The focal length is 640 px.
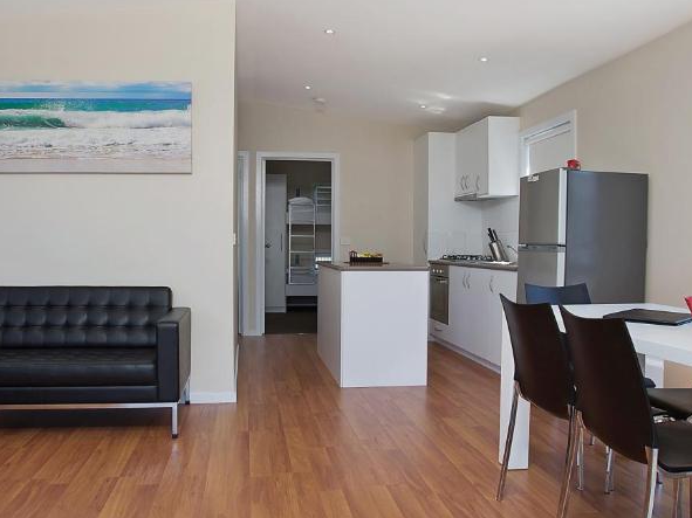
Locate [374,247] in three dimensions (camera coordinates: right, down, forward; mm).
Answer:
(326, -145, 7714)

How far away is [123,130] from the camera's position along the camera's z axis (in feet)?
13.6

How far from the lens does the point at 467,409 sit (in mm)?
4159

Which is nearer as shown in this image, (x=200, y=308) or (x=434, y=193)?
(x=200, y=308)

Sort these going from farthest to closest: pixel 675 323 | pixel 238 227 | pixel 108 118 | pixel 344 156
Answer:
pixel 344 156
pixel 238 227
pixel 108 118
pixel 675 323

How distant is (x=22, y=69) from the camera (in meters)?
4.07

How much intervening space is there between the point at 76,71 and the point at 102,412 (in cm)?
221

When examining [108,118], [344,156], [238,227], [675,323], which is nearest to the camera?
[675,323]

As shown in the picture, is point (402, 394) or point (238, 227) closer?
point (402, 394)

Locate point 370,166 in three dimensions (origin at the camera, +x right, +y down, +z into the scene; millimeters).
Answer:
(284, -1107, 7659)

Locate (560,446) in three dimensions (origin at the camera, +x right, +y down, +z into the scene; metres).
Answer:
(1.12, 0.98, 3.47)

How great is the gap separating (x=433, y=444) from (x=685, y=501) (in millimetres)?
1154

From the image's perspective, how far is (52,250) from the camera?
13.6ft

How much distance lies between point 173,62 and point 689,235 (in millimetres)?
3435

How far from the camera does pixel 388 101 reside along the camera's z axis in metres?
6.64

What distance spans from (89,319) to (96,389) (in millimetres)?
702

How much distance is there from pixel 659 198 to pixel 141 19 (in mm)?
3609

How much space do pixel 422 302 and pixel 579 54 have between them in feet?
6.97

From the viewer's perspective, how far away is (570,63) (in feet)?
16.2

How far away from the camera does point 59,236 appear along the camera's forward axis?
4.14 m

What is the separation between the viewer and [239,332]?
7356 millimetres

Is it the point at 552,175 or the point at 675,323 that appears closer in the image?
the point at 675,323

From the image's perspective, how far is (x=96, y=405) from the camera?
3401 millimetres
